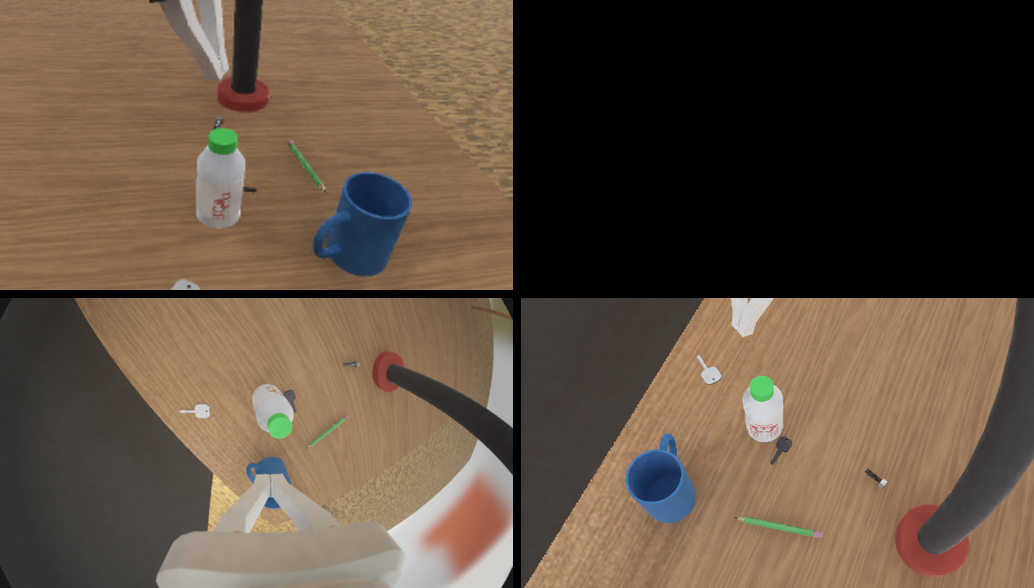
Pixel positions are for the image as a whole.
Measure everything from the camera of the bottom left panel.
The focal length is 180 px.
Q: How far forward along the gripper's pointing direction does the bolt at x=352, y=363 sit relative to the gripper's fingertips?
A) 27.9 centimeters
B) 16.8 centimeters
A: B
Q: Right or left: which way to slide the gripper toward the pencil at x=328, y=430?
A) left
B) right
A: B
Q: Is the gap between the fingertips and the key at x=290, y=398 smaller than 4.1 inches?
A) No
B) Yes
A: A
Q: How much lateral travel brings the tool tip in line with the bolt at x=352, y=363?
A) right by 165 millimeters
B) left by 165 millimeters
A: A
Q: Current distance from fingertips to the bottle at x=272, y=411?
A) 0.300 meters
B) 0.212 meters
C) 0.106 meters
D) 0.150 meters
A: C
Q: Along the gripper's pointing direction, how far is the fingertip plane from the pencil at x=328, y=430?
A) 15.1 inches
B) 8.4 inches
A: B
